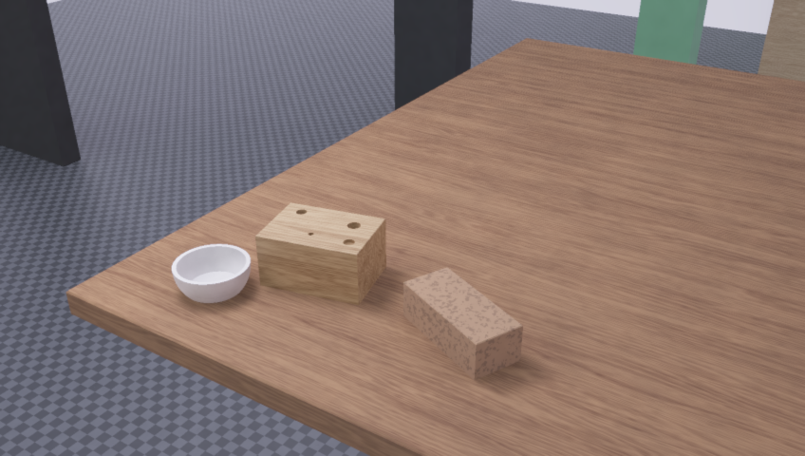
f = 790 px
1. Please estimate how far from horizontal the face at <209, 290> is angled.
82°
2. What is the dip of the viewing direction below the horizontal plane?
29°
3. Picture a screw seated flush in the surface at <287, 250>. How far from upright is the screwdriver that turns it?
90°
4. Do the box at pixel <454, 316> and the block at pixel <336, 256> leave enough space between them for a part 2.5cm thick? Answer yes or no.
yes
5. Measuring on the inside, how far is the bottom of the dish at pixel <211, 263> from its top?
2.6cm
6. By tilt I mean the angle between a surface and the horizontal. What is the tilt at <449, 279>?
0°
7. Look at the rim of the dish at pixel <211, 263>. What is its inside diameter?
6.8cm
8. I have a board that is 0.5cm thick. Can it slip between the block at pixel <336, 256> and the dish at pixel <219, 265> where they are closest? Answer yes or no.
yes
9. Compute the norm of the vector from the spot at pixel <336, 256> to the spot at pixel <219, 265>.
14.5cm
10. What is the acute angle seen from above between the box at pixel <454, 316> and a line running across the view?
58°
